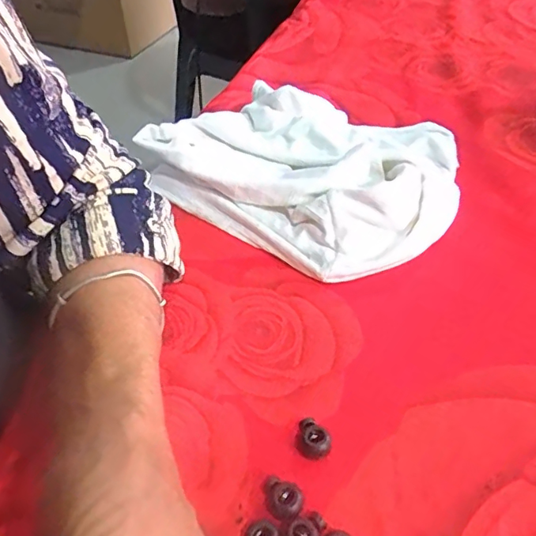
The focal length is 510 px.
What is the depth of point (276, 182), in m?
0.373
